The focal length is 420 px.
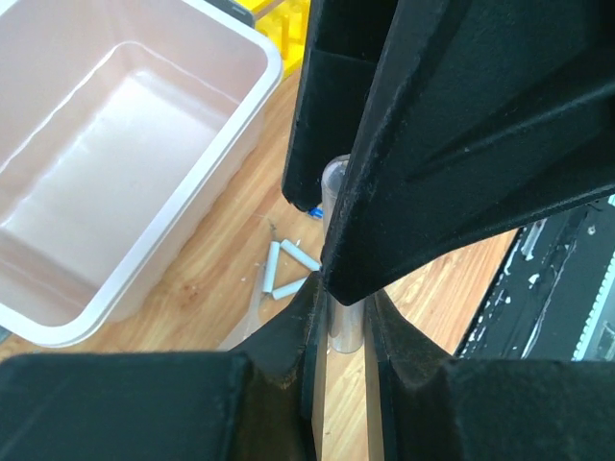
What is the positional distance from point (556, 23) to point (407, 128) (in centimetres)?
3.2

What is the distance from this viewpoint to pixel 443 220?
9.0 cm

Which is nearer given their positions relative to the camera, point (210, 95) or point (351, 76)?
point (351, 76)

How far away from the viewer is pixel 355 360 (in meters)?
0.434

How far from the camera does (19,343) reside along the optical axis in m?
0.420

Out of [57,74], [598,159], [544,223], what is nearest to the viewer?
[598,159]

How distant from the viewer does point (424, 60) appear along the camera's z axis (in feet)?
0.210

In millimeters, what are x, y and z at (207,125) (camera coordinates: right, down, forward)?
(-114, -121, 491)

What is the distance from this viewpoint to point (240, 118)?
1.111ft

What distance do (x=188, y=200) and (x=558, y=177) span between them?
0.908ft

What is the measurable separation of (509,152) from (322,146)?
0.172ft

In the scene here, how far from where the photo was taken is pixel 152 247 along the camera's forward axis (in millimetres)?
307

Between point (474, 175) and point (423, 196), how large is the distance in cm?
1.2

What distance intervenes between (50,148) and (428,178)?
0.475 metres

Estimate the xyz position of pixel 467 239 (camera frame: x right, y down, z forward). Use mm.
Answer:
(37, 2, 92)

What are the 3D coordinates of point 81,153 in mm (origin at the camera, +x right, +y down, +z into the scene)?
(-242, -83, 472)

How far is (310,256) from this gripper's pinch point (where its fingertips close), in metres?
0.311

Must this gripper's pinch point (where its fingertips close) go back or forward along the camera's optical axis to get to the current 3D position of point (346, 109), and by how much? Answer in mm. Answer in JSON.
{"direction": "back", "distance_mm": 34}

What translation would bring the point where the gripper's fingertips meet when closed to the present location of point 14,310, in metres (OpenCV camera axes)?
(-0.205, 0.033, 0.141)

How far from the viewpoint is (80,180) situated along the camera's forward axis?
0.464 m

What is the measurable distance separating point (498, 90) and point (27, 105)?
45.6cm

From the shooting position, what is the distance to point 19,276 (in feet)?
1.257

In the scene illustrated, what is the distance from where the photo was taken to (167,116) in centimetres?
49.1

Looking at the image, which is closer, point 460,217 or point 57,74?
point 460,217

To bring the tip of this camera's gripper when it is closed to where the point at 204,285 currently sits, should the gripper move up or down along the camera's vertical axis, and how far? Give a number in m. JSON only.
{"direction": "down", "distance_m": 0.038}

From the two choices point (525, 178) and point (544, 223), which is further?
point (544, 223)

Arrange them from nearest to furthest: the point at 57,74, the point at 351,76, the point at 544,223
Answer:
the point at 351,76 < the point at 57,74 < the point at 544,223
